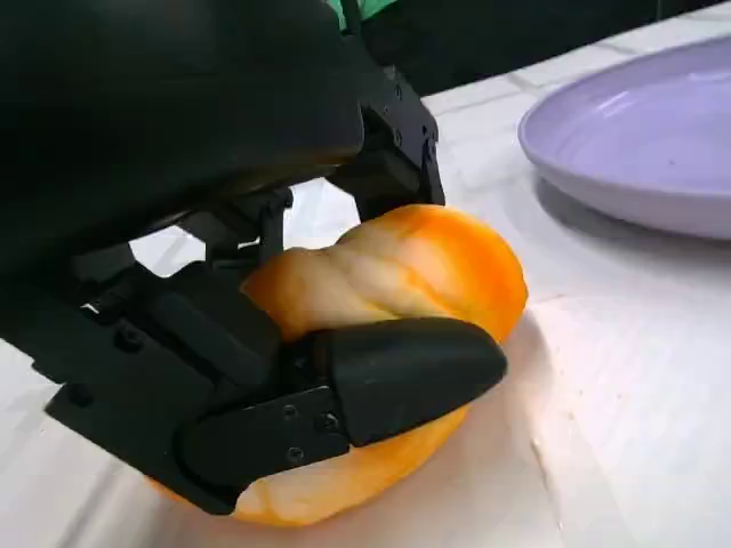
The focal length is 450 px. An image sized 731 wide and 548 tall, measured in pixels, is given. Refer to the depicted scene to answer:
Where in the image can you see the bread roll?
(423, 268)

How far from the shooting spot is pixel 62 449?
169 mm
